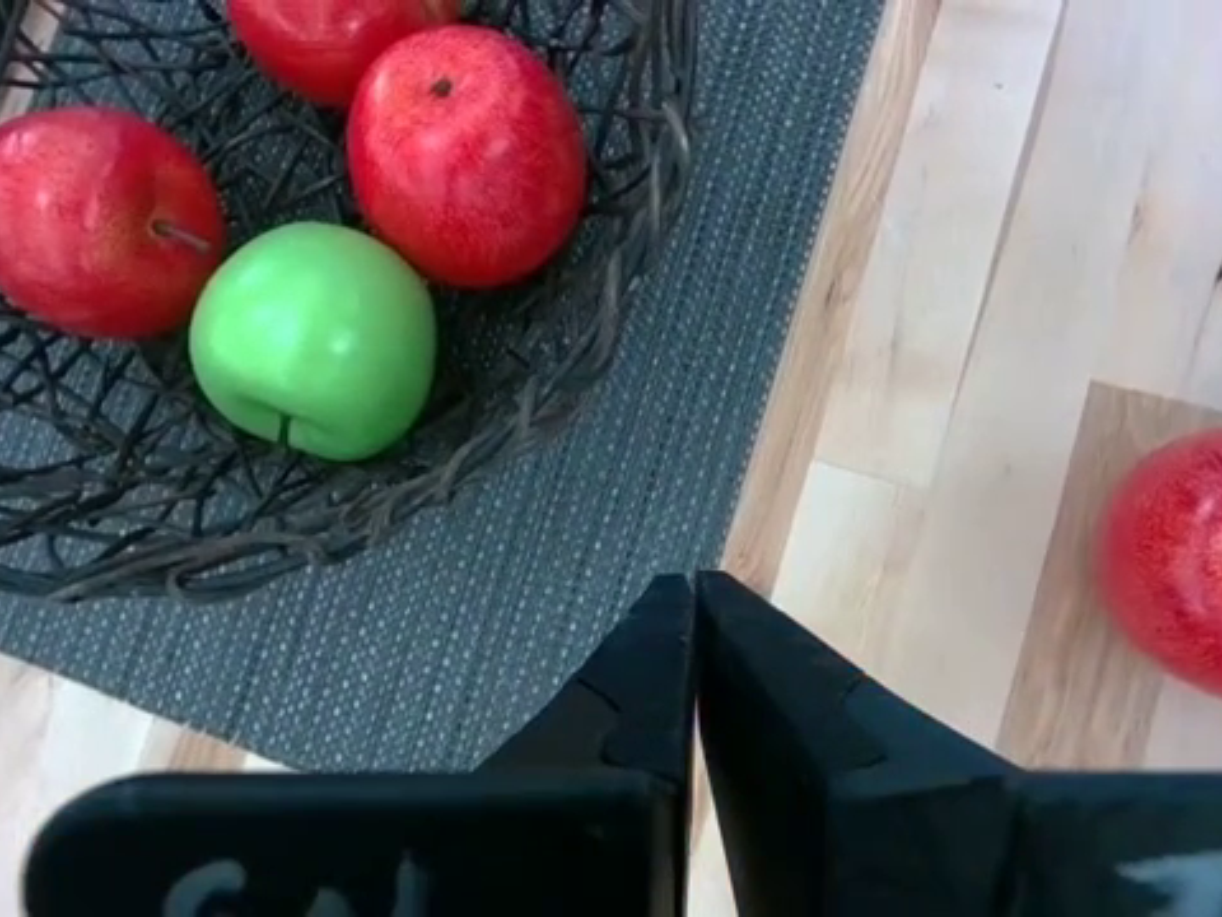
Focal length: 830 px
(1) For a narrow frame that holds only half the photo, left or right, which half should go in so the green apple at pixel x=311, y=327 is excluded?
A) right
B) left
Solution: A
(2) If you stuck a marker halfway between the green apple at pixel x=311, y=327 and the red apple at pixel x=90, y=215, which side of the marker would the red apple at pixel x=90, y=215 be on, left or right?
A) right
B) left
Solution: B
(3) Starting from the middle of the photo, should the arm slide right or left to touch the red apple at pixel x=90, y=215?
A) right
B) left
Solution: B
